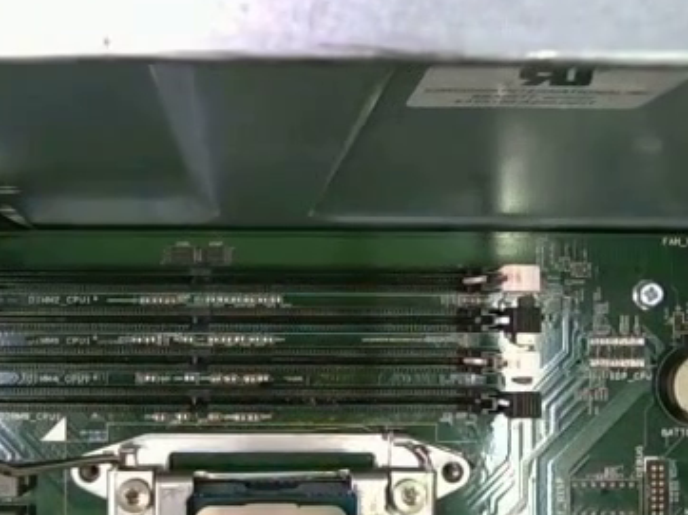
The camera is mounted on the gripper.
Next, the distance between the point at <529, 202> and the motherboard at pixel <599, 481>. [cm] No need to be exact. 8cm
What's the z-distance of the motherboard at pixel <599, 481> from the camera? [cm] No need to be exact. 20cm
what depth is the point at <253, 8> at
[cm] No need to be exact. 5cm
